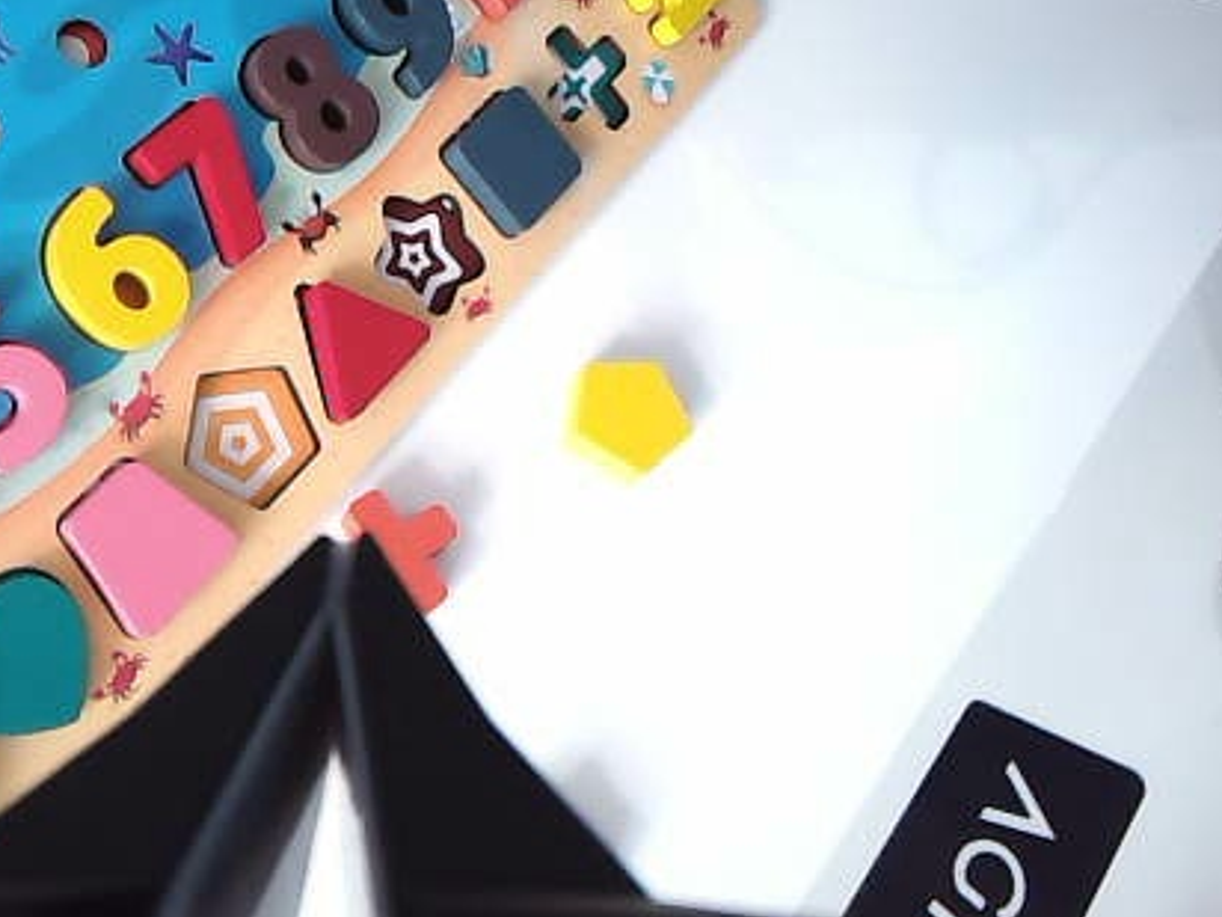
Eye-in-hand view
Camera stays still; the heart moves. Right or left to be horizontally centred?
Right.
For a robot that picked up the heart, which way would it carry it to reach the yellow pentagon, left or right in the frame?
Right.
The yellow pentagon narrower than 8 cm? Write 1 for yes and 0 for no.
1
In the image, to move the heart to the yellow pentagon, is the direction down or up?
Up.
